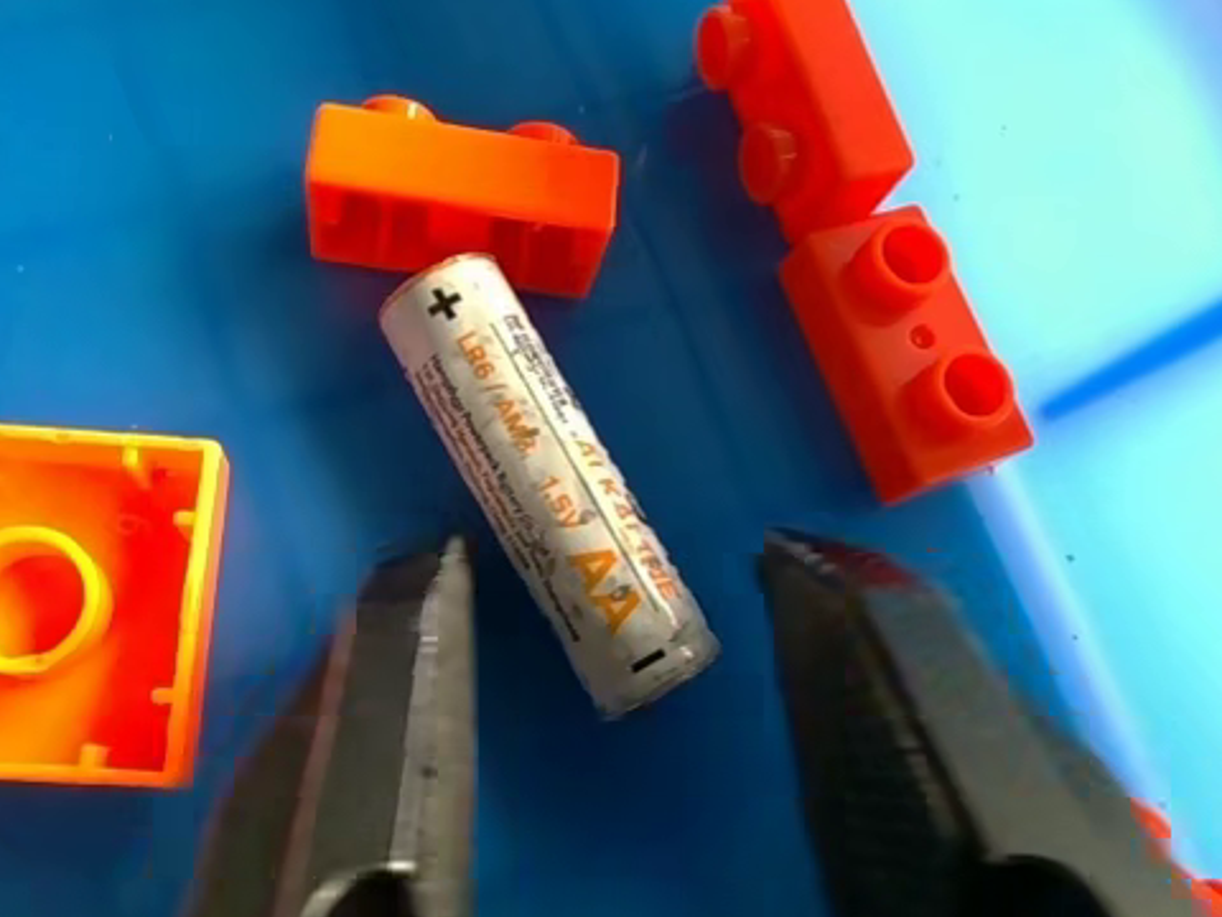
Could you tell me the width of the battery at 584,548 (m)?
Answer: Approximately 0.013 m.
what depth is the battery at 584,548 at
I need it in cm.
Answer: Depth: 9.8 cm.
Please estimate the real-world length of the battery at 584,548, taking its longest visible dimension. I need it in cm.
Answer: Roughly 4.9 cm.
